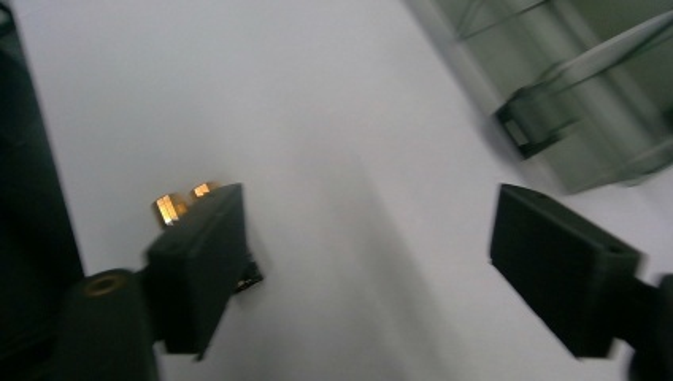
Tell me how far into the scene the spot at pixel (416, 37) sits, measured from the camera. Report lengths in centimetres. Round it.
18 cm
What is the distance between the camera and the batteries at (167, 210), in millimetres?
144 mm
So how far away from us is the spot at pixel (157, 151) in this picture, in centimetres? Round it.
17 cm
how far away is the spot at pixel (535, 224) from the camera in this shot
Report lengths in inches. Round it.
3 in
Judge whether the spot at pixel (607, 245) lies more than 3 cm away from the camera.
yes
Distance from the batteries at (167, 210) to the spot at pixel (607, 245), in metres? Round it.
0.15 m
